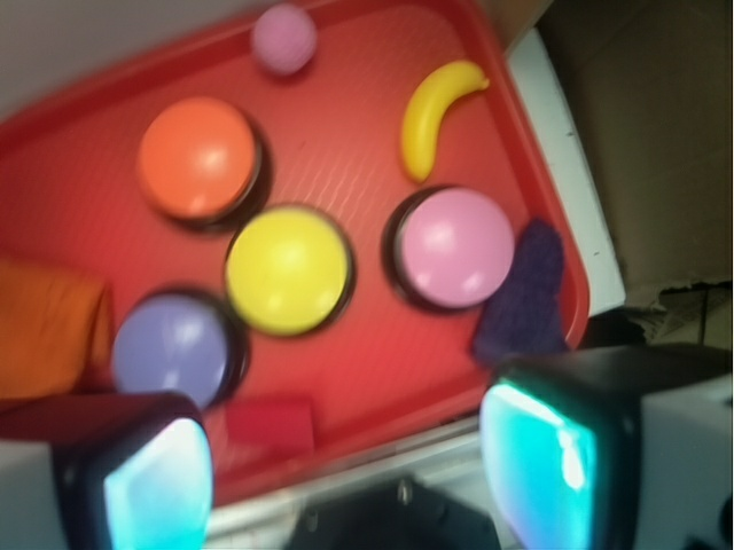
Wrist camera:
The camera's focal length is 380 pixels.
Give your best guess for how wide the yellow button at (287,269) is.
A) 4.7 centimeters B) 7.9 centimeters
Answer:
B
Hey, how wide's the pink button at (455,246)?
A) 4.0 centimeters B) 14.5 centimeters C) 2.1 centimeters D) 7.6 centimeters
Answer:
D
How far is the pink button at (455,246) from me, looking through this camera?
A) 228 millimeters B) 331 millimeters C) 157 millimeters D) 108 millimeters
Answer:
A
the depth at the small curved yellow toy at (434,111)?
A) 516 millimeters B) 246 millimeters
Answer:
B
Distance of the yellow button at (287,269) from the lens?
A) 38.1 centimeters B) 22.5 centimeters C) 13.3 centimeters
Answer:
B
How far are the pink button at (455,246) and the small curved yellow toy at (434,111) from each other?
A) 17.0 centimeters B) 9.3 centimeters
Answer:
B
